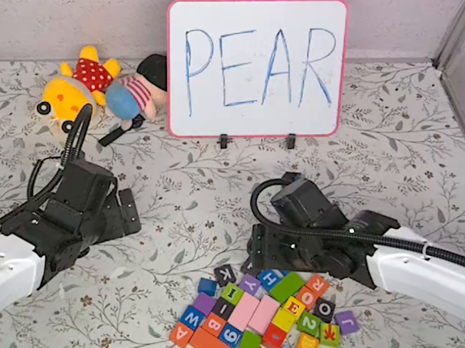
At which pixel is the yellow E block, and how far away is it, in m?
(286, 317), 0.847 m
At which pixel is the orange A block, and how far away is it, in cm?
(180, 334), 83.5 cm
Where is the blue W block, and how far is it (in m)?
(192, 317), 0.857 m
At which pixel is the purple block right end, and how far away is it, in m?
(348, 322), 0.851 m
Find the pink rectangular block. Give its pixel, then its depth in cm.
(253, 313), 85.8 cm
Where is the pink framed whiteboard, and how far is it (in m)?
(236, 67), 1.034 m
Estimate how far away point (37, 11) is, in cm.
117.0
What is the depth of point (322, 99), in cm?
106.0
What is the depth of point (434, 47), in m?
1.24
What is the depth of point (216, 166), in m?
1.06
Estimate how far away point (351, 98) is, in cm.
118.2
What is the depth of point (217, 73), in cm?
103.8
